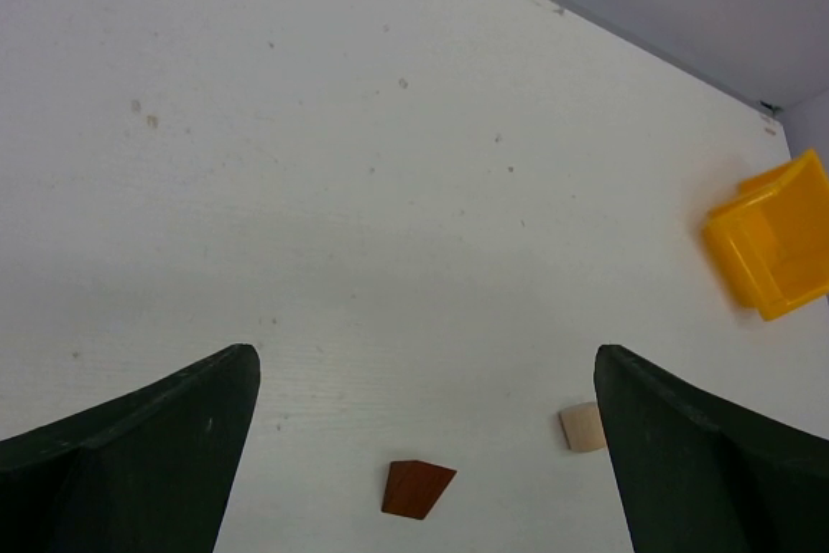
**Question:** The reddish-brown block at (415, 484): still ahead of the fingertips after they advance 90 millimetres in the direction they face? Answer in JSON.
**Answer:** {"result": false}

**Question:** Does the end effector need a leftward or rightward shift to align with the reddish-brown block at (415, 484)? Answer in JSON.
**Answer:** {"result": "left"}

